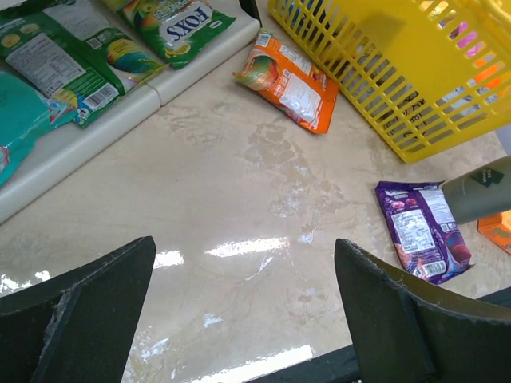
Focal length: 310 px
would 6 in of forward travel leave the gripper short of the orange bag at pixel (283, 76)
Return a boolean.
True
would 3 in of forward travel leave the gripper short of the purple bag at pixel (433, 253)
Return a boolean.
True
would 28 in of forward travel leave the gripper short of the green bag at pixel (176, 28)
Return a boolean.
False
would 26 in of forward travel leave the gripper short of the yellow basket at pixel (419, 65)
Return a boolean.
False
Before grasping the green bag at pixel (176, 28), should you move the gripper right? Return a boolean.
False
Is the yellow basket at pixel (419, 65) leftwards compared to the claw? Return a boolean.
False
